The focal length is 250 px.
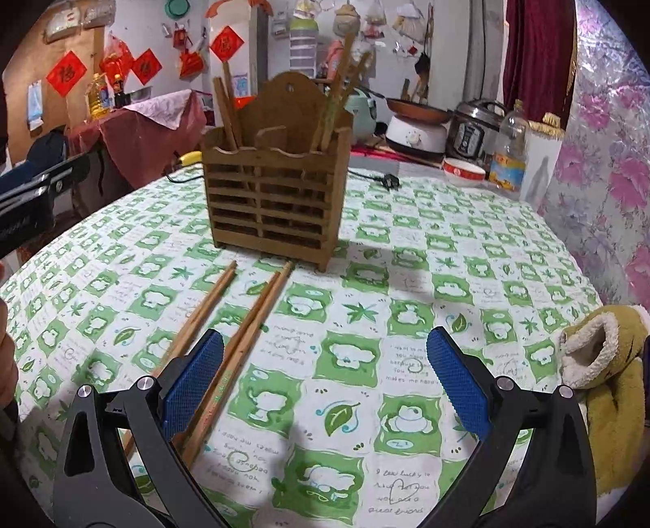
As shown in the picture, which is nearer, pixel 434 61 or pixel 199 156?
pixel 199 156

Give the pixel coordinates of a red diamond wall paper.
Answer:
[66,73]

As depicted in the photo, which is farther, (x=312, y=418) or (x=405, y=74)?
(x=405, y=74)

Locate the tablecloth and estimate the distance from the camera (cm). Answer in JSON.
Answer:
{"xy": [406, 284], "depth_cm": 24.2}

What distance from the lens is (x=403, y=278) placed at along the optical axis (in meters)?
0.251

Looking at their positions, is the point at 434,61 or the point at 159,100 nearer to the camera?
the point at 159,100

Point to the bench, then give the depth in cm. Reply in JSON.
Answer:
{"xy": [467, 252], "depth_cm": 29.6}

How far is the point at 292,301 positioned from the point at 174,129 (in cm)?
184.2

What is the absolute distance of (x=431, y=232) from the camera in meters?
0.335

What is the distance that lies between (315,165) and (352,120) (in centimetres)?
7.5

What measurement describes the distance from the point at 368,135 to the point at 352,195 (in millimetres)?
551

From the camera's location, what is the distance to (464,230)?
0.346 m

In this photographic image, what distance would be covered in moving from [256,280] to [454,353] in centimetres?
19.3

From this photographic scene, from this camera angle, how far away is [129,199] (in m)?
0.415

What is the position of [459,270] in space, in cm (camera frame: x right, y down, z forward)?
(15.7, 1.2, 26.4)

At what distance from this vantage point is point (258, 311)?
204mm

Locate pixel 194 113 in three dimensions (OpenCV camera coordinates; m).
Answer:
(-1.023, -1.142, 1.510)

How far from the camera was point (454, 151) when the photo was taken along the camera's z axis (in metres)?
0.735

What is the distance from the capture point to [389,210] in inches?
15.22

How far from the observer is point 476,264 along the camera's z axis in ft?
0.899
